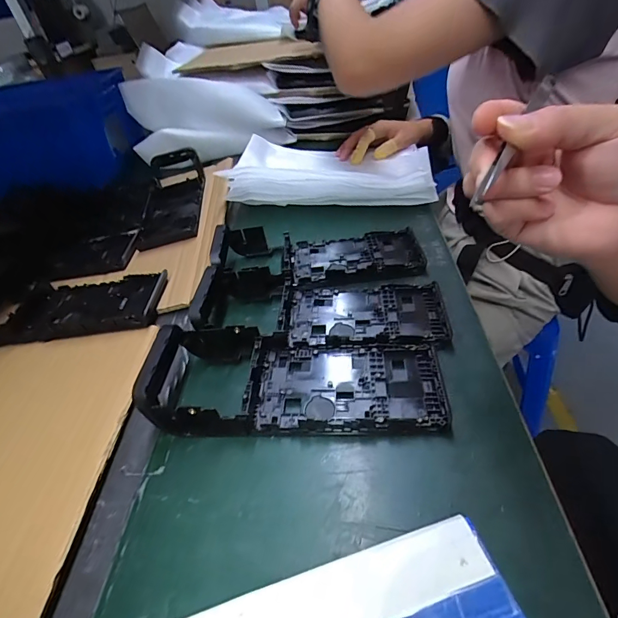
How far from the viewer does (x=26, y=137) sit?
2.099ft

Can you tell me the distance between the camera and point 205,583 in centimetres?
21.3

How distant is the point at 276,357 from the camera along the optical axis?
1.057 ft

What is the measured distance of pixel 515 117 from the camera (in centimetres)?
18.1

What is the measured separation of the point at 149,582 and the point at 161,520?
33 millimetres

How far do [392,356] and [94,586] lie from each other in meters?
0.243

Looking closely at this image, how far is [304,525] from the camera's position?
0.232 m

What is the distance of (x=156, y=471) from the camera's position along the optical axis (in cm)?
26.9

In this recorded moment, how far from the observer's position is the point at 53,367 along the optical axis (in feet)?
1.194

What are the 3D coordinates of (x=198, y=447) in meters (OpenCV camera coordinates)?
(-0.080, 0.100, 0.278)

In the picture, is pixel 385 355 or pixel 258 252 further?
pixel 258 252

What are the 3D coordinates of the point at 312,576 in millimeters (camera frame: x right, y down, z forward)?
(2, 144, 207)

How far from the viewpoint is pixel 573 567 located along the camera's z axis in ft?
0.668

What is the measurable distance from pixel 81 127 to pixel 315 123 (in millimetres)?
409

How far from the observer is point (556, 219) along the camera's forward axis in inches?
8.09

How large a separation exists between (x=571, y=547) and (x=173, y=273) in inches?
16.85

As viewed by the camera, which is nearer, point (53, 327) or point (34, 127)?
point (53, 327)

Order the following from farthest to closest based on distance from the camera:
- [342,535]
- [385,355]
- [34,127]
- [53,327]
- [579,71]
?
1. [34,127]
2. [579,71]
3. [53,327]
4. [385,355]
5. [342,535]

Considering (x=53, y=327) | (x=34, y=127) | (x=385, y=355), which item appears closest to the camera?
(x=385, y=355)

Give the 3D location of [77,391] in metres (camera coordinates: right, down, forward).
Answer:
(-0.211, 0.075, 0.349)

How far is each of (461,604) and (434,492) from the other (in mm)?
58

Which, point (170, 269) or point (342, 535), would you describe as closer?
point (342, 535)

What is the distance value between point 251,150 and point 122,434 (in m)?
0.450
